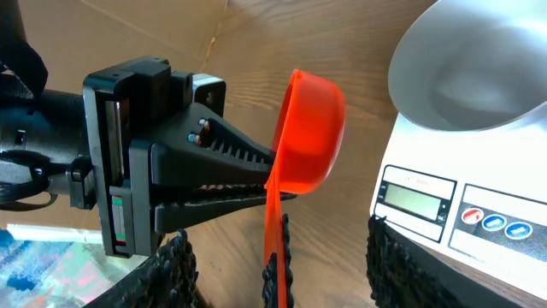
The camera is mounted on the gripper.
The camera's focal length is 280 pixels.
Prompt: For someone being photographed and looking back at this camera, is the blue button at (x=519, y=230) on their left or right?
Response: Left.

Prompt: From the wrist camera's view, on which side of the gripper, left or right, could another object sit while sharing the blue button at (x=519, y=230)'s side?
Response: Right.

